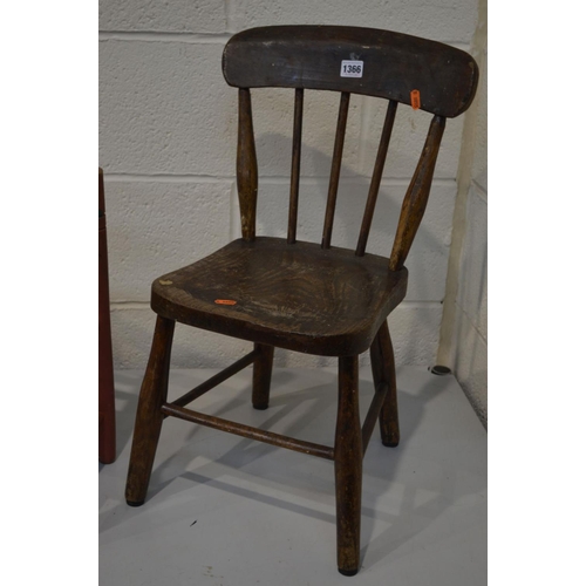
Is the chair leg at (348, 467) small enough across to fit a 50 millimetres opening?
yep
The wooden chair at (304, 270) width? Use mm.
337 millimetres
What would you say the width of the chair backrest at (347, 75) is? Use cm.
33.7 centimetres
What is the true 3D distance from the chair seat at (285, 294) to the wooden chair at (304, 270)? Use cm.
10.1 centimetres
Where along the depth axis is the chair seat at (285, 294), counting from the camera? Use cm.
150.5 centimetres
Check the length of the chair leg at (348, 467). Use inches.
11.2 inches
